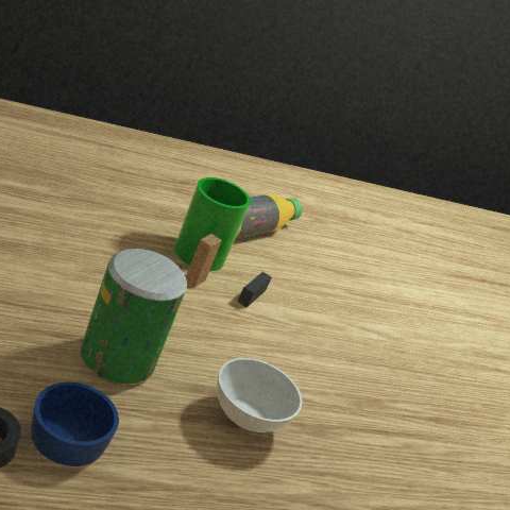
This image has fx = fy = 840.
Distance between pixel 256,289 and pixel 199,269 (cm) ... 7
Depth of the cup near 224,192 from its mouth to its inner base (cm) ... 9
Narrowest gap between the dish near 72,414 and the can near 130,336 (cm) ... 4
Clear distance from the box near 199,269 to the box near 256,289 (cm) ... 5
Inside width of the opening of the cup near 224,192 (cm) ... 6
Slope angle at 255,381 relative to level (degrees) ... 56
